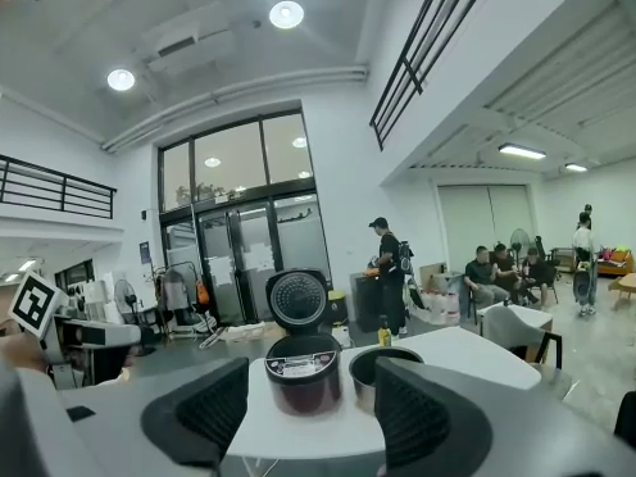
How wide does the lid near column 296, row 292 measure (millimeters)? 246 mm
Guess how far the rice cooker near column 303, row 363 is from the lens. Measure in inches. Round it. 20 in
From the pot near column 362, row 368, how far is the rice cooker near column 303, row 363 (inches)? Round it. 10 in
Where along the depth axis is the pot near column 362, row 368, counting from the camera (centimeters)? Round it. 63 cm
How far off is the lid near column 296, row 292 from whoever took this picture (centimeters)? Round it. 81 cm
